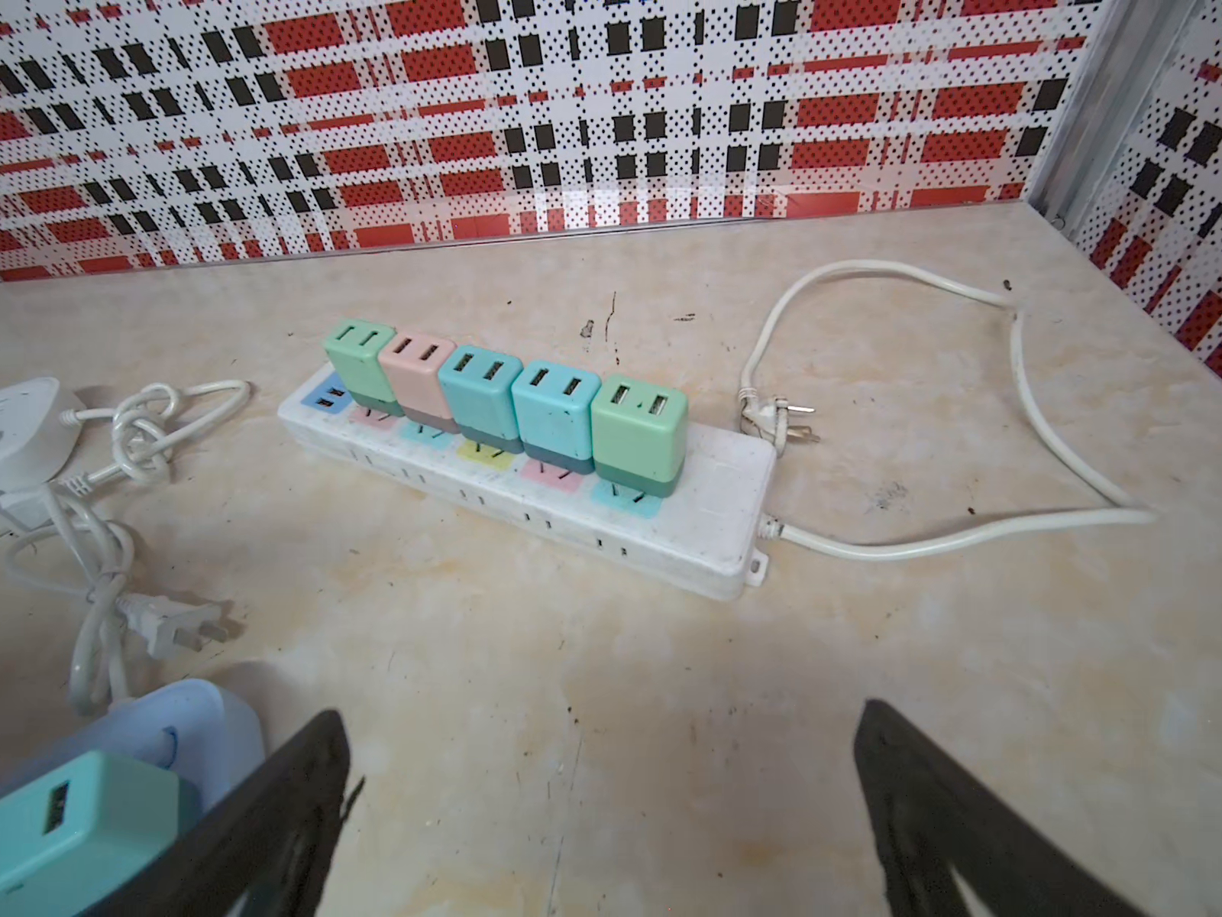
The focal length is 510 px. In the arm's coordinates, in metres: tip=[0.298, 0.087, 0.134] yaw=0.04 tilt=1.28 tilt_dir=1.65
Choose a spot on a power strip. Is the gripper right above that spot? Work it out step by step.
Power strip: at (685, 539)
Going straight down, the gripper lands at: (632, 880)
Gap right in the picture ≈ 0.031 m
Gap up in the picture ≈ 0.110 m
Picture right, in the arm's axes = (cos(yaw), sin(yaw)) = (cos(0.04), sin(0.04)) = (0.999, 0.040)
Picture up, in the arm's axes = (-sin(yaw), cos(yaw)) = (-0.040, 0.999)
Move = gap right × picture right + gap up × picture up = 0.031 × (0.999, 0.040) + 0.110 × (-0.040, 0.999) = (0.027, 0.111) m
New position = tip + move = (0.298, 0.087) + (0.027, 0.111) = (0.325, 0.198) m
Distance to move = √(0.027² + 0.111²) = 0.114 m
Lined up (within 0.02 m)? 0.114 ≥ 0.02, so no
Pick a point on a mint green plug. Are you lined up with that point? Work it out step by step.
Mint green plug: at (639, 412)
Going straight down, the gripper lands at: (632, 880)
Gap right in the picture ≈ 0.015 m
Gap up in the picture ≈ 0.139 m
Picture right, in the arm's axes = (cos(yaw), sin(yaw)) = (cos(0.04), sin(0.04)) = (0.999, 0.040)
Picture up, in the arm's axes = (-sin(yaw), cos(yaw)) = (-0.040, 0.999)
Move = gap right × picture right + gap up × picture up = 0.015 × (0.999, 0.040) + 0.139 × (-0.040, 0.999) = (0.009, 0.139) m
New position = tip + move = (0.298, 0.087) + (0.009, 0.139) = (0.307, 0.226) m
Distance to move = √(0.009² + 0.139²) = 0.139 m
Lined up (within 0.02 m)? 0.139 ≥ 0.02, so no
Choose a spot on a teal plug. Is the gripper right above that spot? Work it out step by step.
Teal plug: at (476, 377)
Going straight down, the gripper lands at: (632, 880)
Gap right in the picture ≈ -0.064 m
Gap up in the picture ≈ 0.172 m
Picture right, in the arm's axes = (cos(yaw), sin(yaw)) = (cos(0.04), sin(0.04)) = (0.999, 0.040)
Picture up, in the arm's axes = (-sin(yaw), cos(yaw)) = (-0.040, 0.999)
Move = gap right × picture right + gap up × picture up = -0.064 × (0.999, 0.040) + 0.172 × (-0.040, 0.999) = (-0.071, 0.169) m
New position = tip + move = (0.298, 0.087) + (-0.071, 0.169) = (0.227, 0.256) m
Distance to move = √((-0.071)² + 0.169²) = 0.183 m
Lined up (within 0.02 m)? 0.183 ≥ 0.02, so no
